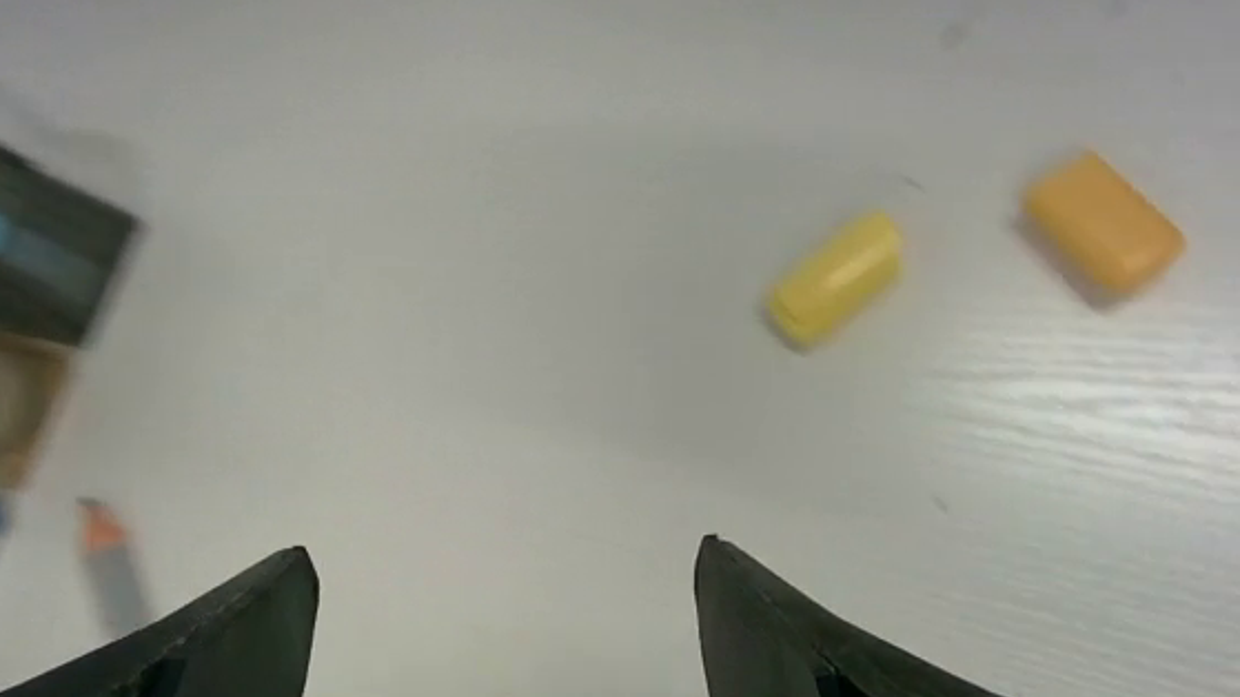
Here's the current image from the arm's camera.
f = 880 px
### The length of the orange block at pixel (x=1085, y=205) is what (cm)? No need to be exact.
4 cm

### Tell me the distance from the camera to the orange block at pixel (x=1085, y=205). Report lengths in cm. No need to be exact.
24 cm

